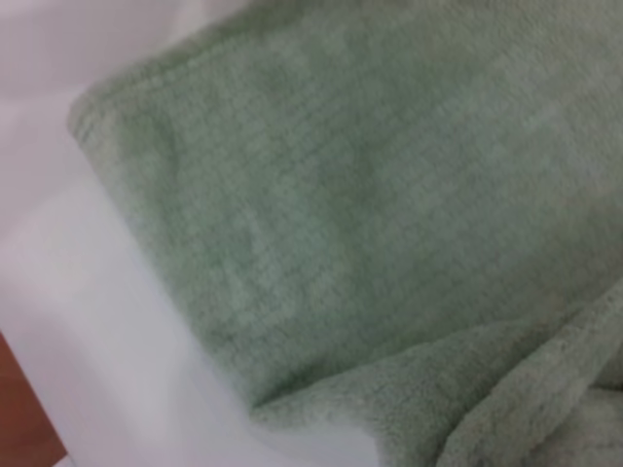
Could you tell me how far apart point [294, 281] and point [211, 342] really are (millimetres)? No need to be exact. Best guess: 48 mm.
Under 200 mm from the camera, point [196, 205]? no
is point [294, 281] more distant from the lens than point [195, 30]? no
